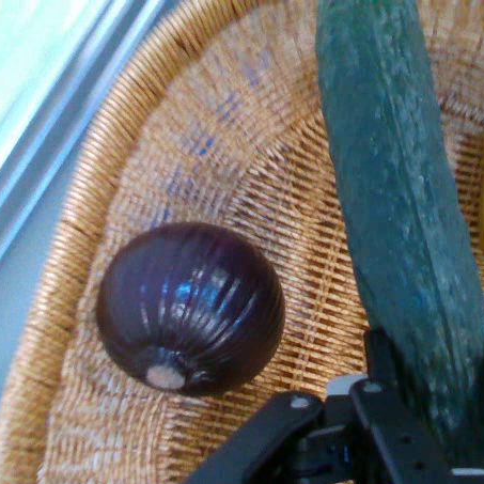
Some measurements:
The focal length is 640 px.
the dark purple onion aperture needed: 3 in
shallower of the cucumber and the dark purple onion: The cucumber
